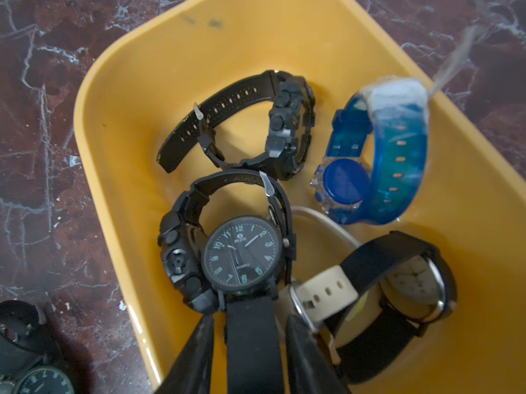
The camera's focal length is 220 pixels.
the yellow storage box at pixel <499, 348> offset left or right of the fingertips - right: 113 mm
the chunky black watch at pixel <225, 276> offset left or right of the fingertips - left: 11 mm
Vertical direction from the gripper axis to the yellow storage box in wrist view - down
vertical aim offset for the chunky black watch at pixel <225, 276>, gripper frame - up: 14 mm
